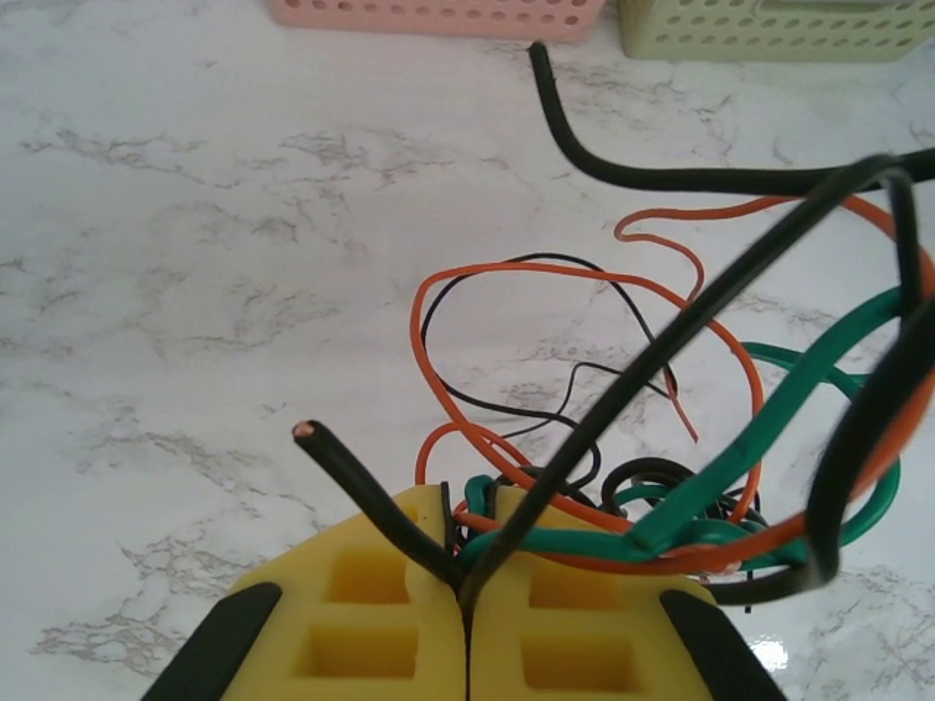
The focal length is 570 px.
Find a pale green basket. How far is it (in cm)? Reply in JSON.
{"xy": [706, 29], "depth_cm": 33.4}
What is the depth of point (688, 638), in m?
0.06
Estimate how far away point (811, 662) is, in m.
0.30
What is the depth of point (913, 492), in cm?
32.7
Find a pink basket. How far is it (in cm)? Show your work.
Location: (550, 21)
Edges: (279, 20), (593, 20)
Apparent size = 593 - 279 = 314 px
Actual size: about 18.7 cm
Distance from the camera = focal length * actual size / apparent size = 570 * 18.7 / 314 = 33.9 cm
